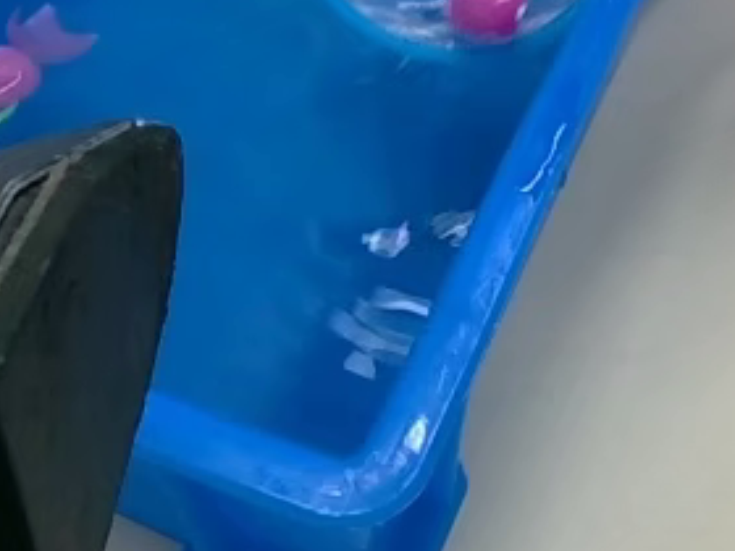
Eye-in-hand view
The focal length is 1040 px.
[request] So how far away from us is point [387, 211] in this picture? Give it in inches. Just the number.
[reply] 9.4
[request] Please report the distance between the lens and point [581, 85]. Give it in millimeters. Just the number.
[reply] 185
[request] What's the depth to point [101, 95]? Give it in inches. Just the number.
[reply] 10.4
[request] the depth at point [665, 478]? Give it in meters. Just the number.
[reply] 0.210
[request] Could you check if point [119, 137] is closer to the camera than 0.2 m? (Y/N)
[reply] Y
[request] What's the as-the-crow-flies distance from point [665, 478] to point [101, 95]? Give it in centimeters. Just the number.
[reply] 16.4
